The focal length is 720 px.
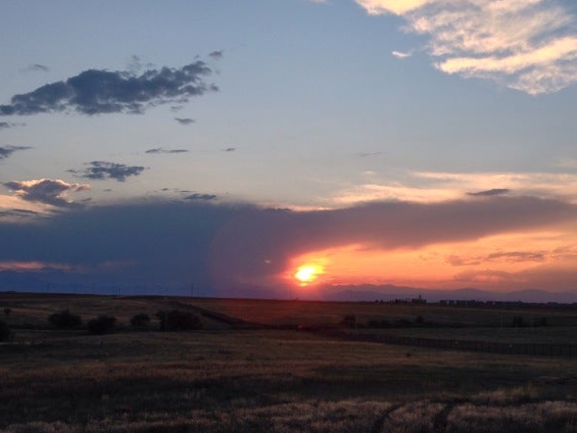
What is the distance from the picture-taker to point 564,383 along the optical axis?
33302mm

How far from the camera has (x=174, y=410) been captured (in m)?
23.0

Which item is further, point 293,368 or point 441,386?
point 293,368

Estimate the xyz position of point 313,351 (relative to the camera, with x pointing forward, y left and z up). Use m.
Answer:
(61.44, -2.21, -11.70)

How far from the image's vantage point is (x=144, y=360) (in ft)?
160

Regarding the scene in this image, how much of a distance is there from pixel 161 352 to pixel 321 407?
38.5 m

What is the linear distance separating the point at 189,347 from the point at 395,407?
1752 inches

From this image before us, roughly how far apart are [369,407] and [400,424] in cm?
453

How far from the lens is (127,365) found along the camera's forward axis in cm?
4203

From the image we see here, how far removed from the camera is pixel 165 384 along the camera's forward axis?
103ft

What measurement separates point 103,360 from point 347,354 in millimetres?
19460

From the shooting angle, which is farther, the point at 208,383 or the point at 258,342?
the point at 258,342

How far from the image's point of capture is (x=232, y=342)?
75484 millimetres

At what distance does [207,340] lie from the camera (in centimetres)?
7885

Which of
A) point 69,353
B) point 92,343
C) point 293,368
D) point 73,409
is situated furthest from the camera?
point 92,343

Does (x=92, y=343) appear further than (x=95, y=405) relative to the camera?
Yes

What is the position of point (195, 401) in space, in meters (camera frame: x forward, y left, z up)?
(25.64, 3.35, -6.68)

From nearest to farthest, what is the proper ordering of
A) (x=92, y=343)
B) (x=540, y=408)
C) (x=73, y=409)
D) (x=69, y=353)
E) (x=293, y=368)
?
(x=540, y=408)
(x=73, y=409)
(x=293, y=368)
(x=69, y=353)
(x=92, y=343)

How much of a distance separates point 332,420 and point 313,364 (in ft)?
84.0

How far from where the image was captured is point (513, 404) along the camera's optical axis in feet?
75.4

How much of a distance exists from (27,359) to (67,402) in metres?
28.4

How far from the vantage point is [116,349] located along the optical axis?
200 feet

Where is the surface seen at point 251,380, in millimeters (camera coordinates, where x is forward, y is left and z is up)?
(32765, 1713, -7592)
